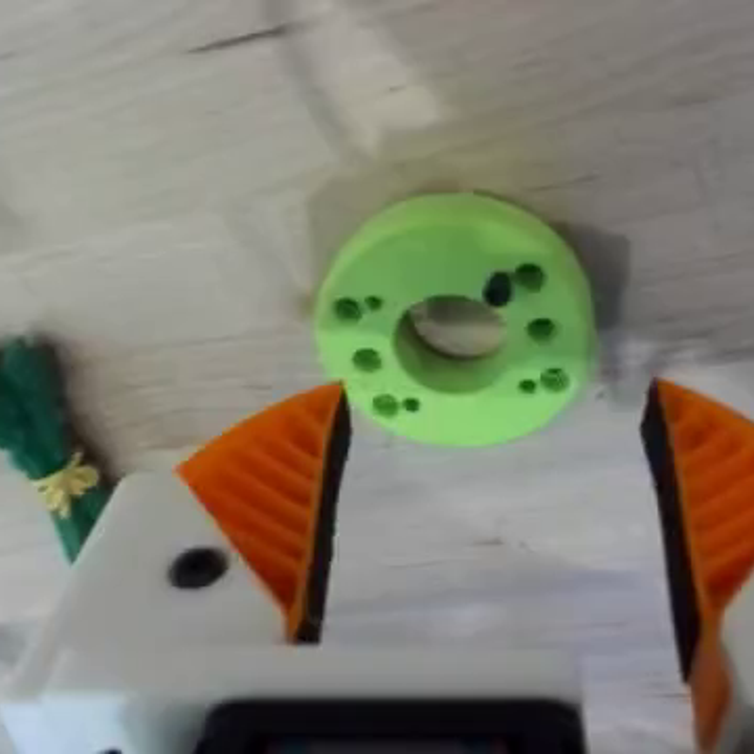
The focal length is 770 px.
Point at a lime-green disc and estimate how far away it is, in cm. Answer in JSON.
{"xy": [453, 250], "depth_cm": 22.3}
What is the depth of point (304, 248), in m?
0.250
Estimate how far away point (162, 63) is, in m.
0.220
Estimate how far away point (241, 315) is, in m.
0.267
